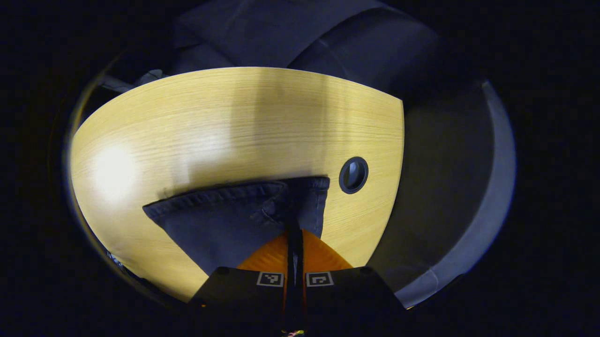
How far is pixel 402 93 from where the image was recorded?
196 mm

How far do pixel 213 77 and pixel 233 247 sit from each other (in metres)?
0.19

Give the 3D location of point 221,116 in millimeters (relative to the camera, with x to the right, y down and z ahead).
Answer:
(-65, -52, 107)

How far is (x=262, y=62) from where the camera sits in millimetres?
350

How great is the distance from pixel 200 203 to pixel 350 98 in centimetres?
20.3

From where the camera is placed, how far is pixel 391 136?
196mm

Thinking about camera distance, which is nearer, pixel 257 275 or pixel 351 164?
pixel 257 275

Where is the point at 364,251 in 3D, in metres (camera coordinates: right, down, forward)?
(0.146, 0.202, 0.262)

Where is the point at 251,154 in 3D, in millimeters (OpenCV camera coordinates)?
(-42, -17, 127)

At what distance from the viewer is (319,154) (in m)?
0.15

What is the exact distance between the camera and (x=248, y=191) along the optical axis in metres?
0.13

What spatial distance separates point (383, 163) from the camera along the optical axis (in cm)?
20.1

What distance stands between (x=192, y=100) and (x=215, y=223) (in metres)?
0.13

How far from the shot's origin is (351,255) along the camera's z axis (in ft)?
0.80

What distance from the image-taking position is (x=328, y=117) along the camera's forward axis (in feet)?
0.48

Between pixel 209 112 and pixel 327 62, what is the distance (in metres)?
0.36

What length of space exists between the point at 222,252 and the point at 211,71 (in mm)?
203

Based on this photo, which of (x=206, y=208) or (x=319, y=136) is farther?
(x=319, y=136)

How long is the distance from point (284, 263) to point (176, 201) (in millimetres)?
113

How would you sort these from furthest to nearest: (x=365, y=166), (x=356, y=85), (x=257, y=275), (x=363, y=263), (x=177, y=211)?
1. (x=363, y=263)
2. (x=365, y=166)
3. (x=356, y=85)
4. (x=177, y=211)
5. (x=257, y=275)

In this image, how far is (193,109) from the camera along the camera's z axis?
0.10 metres

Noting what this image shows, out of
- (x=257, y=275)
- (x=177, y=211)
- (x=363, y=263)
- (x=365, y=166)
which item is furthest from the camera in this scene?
(x=363, y=263)

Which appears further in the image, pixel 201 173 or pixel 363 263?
pixel 363 263
